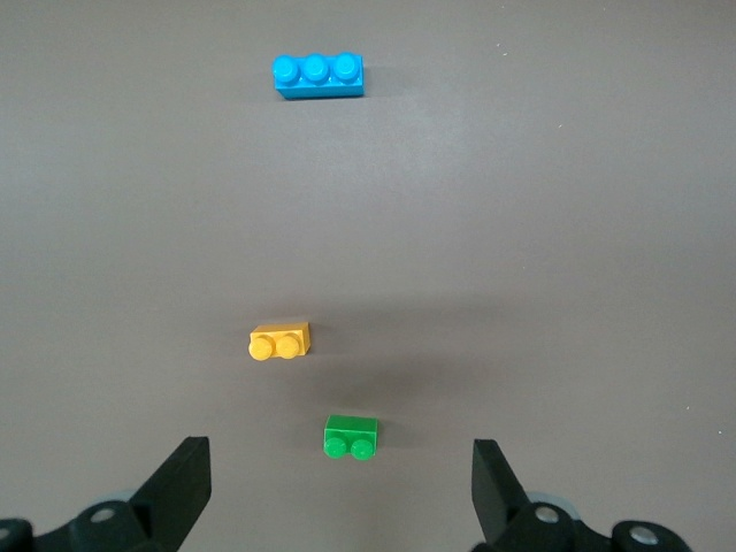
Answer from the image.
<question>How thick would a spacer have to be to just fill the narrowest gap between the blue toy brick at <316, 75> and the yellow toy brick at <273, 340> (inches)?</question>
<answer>10.2 inches</answer>
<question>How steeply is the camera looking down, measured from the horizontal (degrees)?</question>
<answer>80 degrees</answer>
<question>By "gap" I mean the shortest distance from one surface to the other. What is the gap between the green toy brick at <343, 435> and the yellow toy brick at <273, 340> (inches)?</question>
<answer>3.7 inches</answer>
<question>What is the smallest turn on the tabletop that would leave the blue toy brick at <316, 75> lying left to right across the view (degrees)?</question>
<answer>0 degrees</answer>
